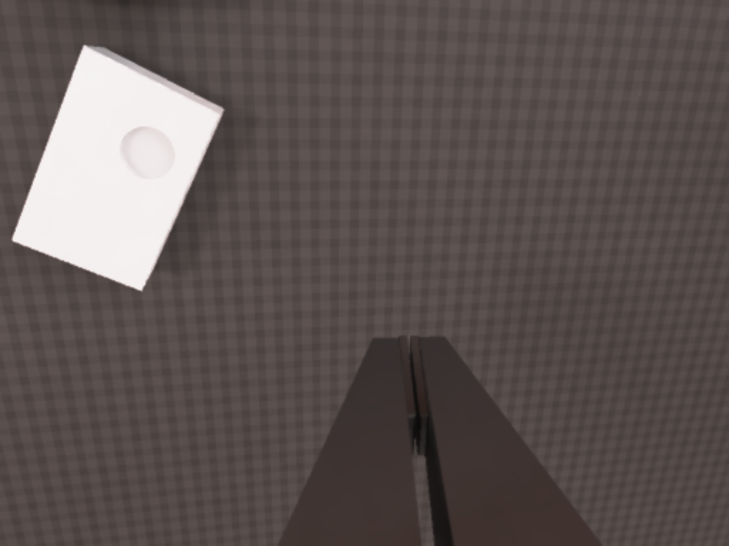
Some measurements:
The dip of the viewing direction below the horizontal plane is 67 degrees.
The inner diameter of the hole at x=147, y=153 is 1.9 cm.
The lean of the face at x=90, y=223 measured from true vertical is 90 degrees.
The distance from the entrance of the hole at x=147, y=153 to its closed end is 0.5 cm.
